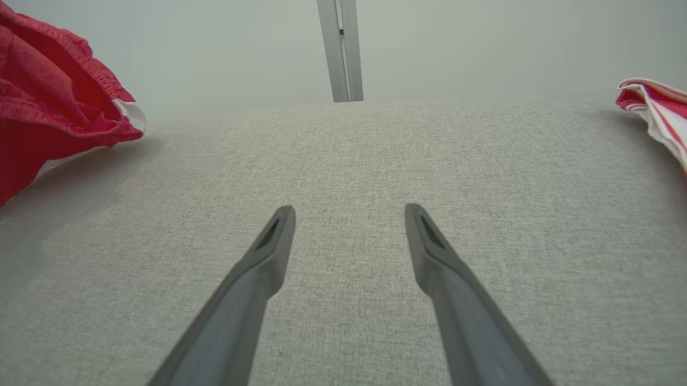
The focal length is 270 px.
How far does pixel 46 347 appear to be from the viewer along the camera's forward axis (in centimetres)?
15.1

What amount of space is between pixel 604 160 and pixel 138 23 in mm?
902

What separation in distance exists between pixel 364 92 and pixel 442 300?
644 mm

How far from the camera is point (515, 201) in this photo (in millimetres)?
187

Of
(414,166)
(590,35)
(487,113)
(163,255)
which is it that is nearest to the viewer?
(163,255)

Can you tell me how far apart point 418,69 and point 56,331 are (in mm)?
668

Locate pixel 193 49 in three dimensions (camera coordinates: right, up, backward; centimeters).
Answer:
(-36.8, 35.3, -65.2)

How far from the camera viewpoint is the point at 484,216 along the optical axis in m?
0.18

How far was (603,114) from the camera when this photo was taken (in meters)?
0.26

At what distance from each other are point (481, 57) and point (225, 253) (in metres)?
0.62

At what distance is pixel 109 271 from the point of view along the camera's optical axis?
0.18 m

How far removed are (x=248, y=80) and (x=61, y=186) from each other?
491 millimetres

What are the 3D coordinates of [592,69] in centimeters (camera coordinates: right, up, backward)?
(50.6, 25.1, -54.4)

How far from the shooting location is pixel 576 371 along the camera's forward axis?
0.375 feet

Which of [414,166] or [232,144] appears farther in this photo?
[232,144]

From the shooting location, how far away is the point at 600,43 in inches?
20.20

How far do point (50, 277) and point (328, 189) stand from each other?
0.707ft

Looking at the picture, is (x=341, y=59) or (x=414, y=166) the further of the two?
(x=341, y=59)

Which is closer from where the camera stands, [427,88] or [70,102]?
[70,102]

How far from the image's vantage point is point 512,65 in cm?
56.7

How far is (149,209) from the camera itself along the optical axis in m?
0.23

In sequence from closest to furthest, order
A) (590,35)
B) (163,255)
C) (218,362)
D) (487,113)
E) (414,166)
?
(218,362) < (163,255) < (414,166) < (487,113) < (590,35)

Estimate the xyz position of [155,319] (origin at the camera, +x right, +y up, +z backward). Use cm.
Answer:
(-10.9, -7.4, -15.4)
